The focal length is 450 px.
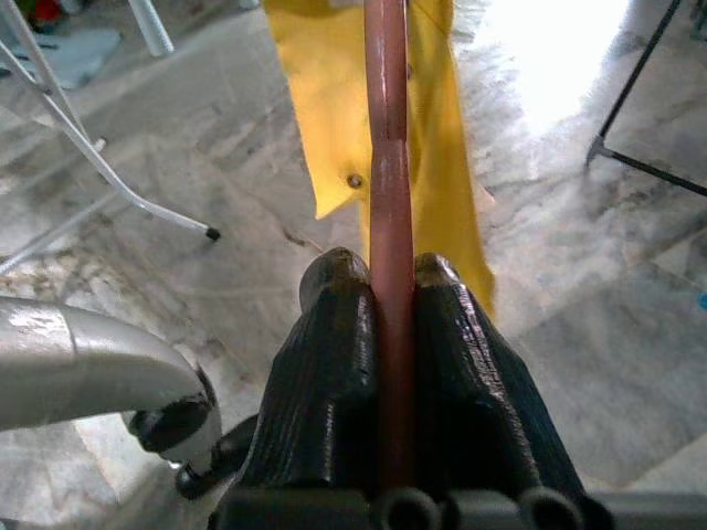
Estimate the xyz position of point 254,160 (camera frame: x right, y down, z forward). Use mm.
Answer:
(-281, -273, 1254)

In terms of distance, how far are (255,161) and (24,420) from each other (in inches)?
39.53

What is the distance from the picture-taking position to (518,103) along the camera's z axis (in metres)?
1.309

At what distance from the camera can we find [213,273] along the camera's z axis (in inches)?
40.98

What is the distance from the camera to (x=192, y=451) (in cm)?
55.3

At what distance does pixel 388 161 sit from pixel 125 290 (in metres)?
1.098

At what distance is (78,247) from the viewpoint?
1132 millimetres

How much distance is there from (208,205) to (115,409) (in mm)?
827

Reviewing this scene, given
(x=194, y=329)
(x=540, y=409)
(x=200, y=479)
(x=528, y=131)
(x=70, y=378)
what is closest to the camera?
(x=540, y=409)

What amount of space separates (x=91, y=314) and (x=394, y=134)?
15.42 inches

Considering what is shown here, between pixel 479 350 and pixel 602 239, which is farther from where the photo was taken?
pixel 602 239

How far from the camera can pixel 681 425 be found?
77.6 cm

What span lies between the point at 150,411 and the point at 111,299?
26.29 inches

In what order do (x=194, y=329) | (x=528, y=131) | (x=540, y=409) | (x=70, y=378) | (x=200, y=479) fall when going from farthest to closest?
(x=528, y=131) > (x=194, y=329) > (x=200, y=479) > (x=70, y=378) > (x=540, y=409)

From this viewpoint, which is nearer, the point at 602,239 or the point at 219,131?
the point at 602,239

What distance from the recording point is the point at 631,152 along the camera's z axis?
115.7 centimetres

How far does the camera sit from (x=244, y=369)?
89.9 centimetres

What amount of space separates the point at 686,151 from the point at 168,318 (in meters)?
1.326

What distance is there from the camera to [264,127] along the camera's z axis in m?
1.334

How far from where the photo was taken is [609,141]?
118.6 cm

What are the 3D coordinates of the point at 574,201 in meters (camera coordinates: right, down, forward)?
(0.527, -0.136, 1.075)

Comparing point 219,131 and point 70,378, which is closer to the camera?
point 70,378

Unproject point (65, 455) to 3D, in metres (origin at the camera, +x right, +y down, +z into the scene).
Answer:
(-0.557, 0.380, 0.859)
